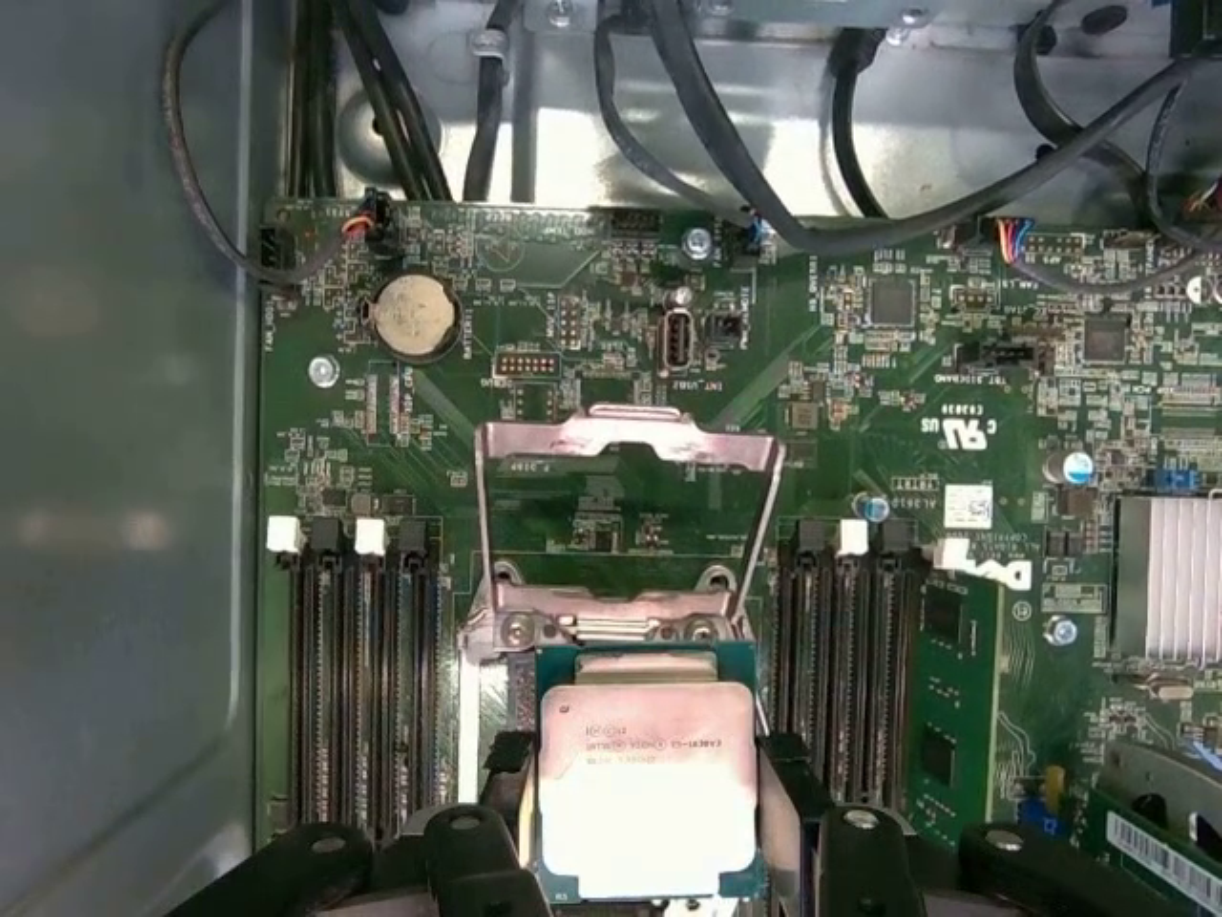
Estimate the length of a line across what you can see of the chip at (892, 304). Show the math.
True size ≈ 1.2 cm
Opposite edges: (892, 277), (892, 325)
Apparent size = 325 - 277 = 48 px
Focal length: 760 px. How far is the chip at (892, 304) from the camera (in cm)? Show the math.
Distance = focal length * true size / apparent size = 760 * 1.2 / 48 = 19.0 cm
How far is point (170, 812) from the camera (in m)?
0.159
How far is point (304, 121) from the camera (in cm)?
20.4
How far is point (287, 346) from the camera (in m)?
0.192
